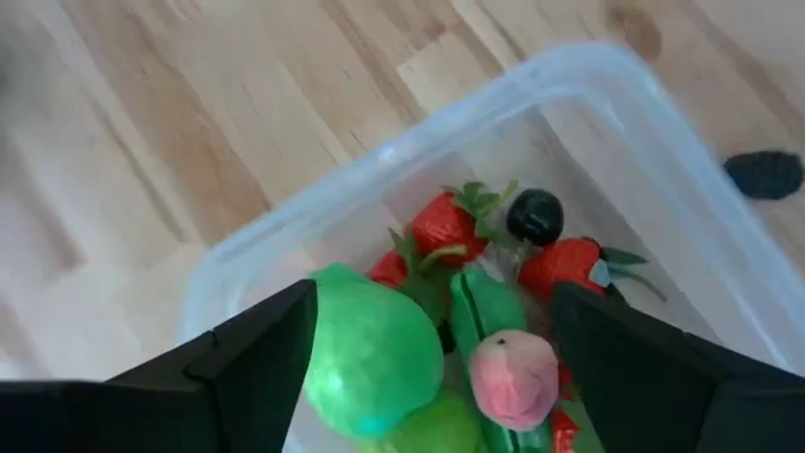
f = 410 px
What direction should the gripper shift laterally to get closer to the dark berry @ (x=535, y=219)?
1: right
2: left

1

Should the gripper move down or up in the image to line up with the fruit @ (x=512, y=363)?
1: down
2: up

1

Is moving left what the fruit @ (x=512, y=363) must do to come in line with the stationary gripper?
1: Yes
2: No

1

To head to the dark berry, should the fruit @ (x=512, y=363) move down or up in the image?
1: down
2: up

2

